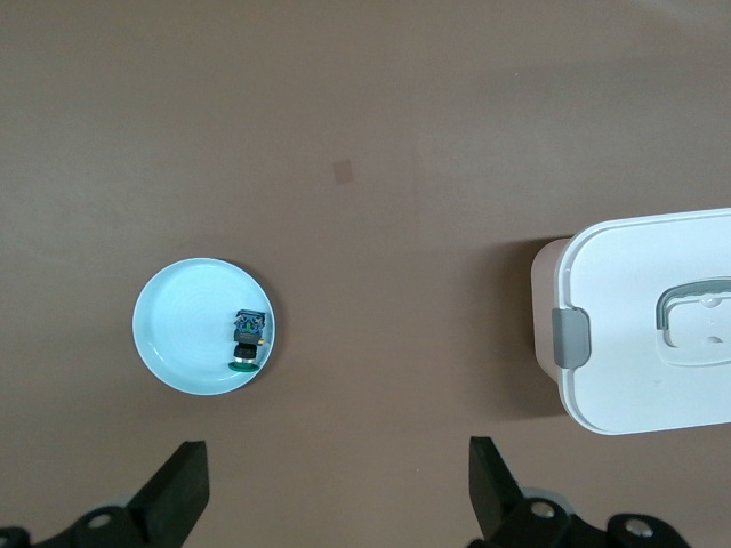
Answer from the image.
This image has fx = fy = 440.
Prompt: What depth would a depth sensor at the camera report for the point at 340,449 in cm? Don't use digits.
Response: Sixty-three centimetres.

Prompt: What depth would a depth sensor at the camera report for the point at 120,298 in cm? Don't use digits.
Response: Fifty-nine centimetres.

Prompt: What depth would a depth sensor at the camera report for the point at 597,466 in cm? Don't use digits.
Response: Sixty-five centimetres.

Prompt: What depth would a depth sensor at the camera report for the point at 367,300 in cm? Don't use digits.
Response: Sixty-one centimetres.

